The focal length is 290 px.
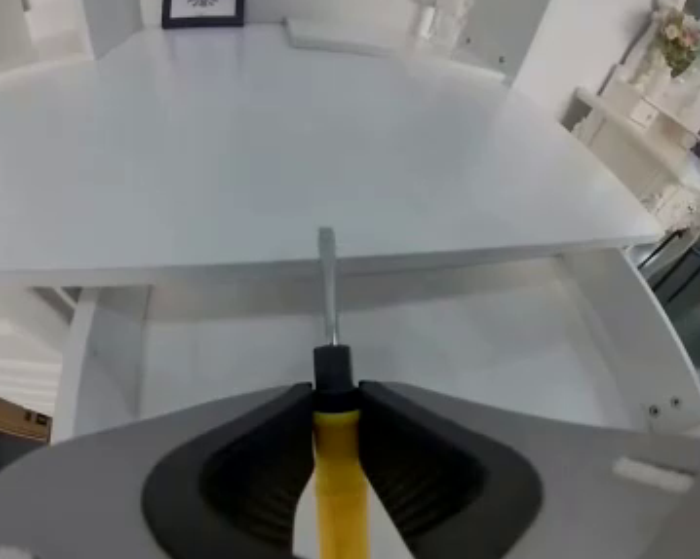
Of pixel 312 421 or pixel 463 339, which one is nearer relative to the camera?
pixel 312 421

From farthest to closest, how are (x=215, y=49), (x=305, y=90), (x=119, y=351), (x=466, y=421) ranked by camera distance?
(x=215, y=49)
(x=305, y=90)
(x=119, y=351)
(x=466, y=421)

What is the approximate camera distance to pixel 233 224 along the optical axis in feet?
0.47

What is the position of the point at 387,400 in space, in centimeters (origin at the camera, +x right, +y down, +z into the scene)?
(1.1, 3.7, 8.8)

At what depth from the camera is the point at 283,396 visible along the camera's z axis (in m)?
0.09

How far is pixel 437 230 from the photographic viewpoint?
0.556 ft

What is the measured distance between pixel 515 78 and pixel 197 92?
523mm

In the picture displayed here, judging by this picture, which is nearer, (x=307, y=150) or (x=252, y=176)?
(x=252, y=176)

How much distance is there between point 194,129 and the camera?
187mm

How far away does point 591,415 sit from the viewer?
25.9 centimetres

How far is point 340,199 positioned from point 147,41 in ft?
1.52

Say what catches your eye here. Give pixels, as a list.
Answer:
- screwdriver (342,519)

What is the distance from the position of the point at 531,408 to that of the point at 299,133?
32.8 cm

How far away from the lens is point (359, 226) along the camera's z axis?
0.523 feet

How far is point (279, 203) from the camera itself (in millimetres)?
159

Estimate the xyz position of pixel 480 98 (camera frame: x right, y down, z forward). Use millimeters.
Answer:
(185, -247, 344)

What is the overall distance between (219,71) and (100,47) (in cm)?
22.6

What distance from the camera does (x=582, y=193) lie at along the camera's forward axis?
0.804 ft
